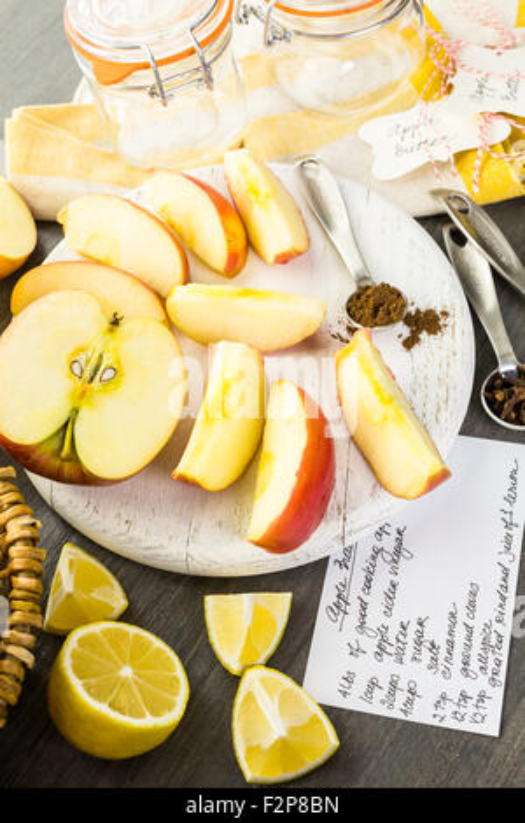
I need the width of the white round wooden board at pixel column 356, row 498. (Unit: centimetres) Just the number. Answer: 19.7
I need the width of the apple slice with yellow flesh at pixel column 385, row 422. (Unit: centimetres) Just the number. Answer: 2.8
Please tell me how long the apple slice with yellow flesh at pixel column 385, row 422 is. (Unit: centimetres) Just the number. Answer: 7.2
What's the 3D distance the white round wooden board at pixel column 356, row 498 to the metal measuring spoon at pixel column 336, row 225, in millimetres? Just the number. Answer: 146
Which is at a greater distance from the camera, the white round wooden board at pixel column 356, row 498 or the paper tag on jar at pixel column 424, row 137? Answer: paper tag on jar
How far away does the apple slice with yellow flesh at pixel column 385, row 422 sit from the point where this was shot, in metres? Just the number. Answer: 0.563
